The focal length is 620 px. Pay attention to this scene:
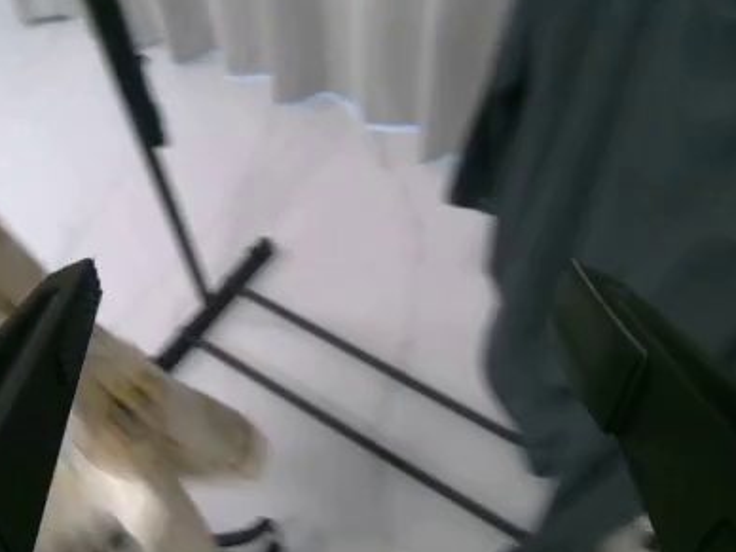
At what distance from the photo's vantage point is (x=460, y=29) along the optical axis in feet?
4.006

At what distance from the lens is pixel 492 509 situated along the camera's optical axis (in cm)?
102.8

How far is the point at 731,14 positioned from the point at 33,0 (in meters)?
1.979

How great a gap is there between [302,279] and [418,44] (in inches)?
21.86

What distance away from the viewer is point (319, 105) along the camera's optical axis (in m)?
1.568

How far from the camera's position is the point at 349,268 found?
4.263ft

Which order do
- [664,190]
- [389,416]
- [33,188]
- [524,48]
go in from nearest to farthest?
1. [664,190]
2. [524,48]
3. [389,416]
4. [33,188]

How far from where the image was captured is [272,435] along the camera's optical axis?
1.088 metres

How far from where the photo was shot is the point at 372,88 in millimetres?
1452

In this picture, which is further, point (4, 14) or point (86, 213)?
point (4, 14)

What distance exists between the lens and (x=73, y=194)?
1412mm

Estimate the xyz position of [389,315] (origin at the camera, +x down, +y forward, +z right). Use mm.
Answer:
(78, 1236, 39)

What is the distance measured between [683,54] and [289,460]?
878mm

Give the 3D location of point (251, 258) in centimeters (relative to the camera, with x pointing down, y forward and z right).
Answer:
(-3.7, 126.8, -24.6)

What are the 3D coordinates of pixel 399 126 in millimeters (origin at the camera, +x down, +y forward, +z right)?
(-361, 1513, 69)

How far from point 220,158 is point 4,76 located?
766mm

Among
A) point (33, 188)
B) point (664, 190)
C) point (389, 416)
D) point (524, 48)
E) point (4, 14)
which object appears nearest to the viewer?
point (664, 190)

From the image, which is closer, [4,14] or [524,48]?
[524,48]

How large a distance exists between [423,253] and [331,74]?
548 millimetres

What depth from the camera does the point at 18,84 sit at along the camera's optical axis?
1639mm

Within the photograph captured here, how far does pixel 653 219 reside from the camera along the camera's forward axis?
42.4cm

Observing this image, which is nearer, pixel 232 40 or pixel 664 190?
pixel 664 190

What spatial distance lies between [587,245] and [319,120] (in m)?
1.113
